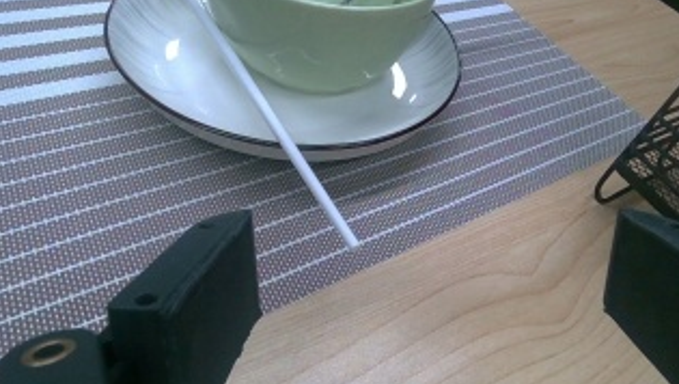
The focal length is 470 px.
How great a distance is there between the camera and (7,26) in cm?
27.3

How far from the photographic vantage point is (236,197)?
0.715 ft

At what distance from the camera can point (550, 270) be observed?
0.212 metres

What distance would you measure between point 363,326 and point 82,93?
18.2 centimetres

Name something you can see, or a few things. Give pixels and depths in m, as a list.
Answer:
- single chopstick (259, 102): 0.203 m

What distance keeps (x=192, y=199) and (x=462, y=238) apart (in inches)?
4.90

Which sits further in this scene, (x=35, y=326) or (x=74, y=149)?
(x=74, y=149)

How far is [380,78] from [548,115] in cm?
11.1

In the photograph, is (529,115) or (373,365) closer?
(373,365)

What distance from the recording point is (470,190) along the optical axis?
238 millimetres

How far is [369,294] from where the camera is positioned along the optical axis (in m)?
0.194

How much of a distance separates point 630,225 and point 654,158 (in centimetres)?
24.3

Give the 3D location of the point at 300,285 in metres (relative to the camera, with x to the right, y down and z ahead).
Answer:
(-0.015, 0.039, 0.193)

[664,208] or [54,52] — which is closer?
[664,208]

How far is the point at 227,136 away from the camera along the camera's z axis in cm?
19.6

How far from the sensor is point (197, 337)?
0.070m

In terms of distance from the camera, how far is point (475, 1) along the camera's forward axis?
1.212ft

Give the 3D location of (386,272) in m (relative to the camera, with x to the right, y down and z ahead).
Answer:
(0.021, 0.035, 0.202)
